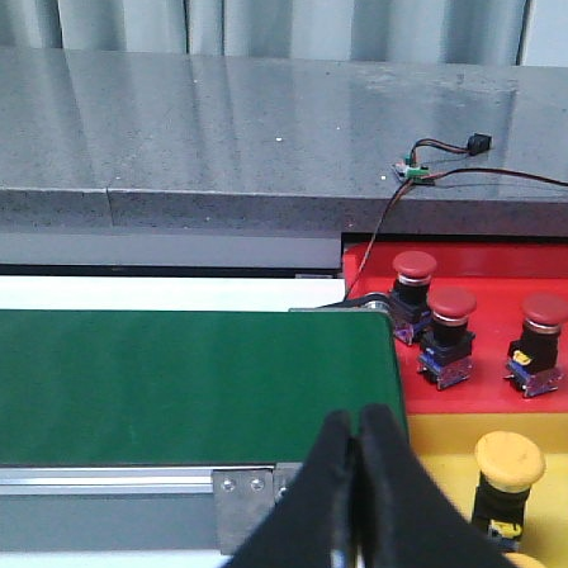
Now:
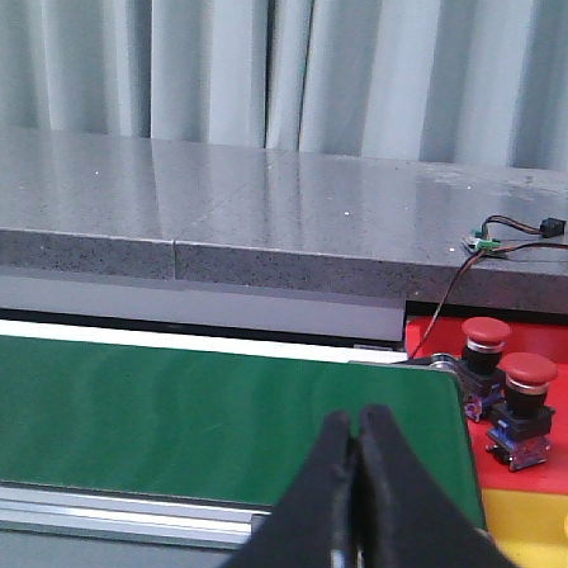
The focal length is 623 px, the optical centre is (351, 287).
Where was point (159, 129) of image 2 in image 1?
[71, 35]
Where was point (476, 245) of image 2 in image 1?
[405, 173]
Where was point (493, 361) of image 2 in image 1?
[422, 292]
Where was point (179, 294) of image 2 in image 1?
[119, 239]
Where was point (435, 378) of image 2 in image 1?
[371, 320]
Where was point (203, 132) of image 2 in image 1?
[120, 35]
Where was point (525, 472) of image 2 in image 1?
[450, 389]
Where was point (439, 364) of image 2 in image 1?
[373, 304]
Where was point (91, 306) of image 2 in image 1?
[32, 255]
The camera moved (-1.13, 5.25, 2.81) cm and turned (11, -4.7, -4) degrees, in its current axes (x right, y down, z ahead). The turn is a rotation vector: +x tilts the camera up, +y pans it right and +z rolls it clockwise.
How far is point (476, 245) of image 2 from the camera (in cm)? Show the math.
Match in image 1: (405, 173)
Lens distortion: small
With the camera's turn undone = (405, 173) rotated by (-11, 4.7, 4) degrees = (459, 299)
Shift in y = 299 - 245 = 54 px
Pixels from centre = 299 - 287 = 12 px
Depth = (focal length * move down - pixels from centre * move ahead) / shift = (623 * 5.25 - 12 * 2.81) / 54 = (3270.75 - 33.72) / 54 = 3237.03 / 54 = 59.9 cm
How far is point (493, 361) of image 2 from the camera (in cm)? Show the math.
Match in image 1: (422, 292)
Lens distortion: small
With the camera's turn undone = (422, 292) rotated by (-11, 4.7, 4) degrees = (472, 421)
Shift in y = 421 - 361 = 60 px
Pixels from centre = 421 - 287 = 134 px
Depth = (focal length * move down - pixels from centre * move ahead) / shift = (623 * 5.25 - 134 * 2.81) / 60 = (3270.75 - 376.54) / 60 = 2894.21 / 60 = 48.2 cm
